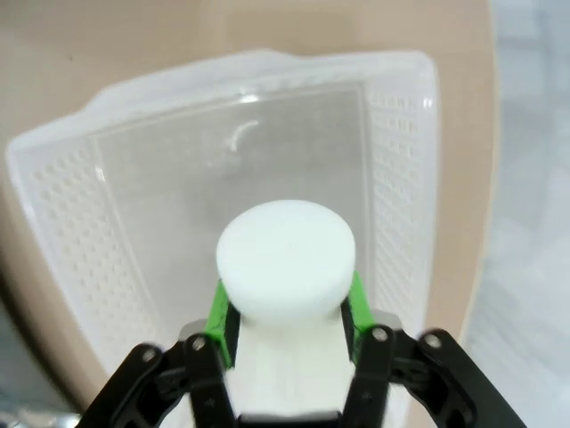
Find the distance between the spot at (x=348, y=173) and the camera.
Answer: About 214 mm
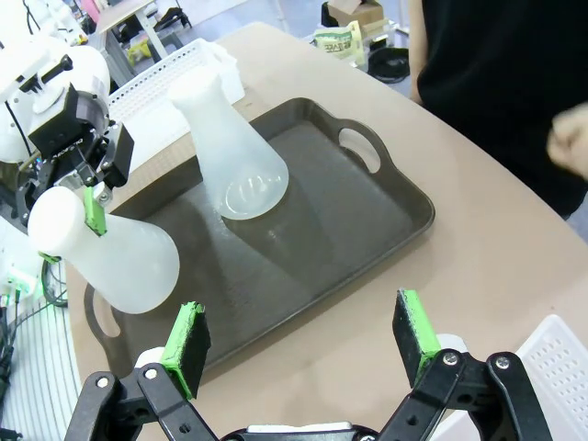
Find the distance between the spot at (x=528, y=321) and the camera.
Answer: About 254 mm
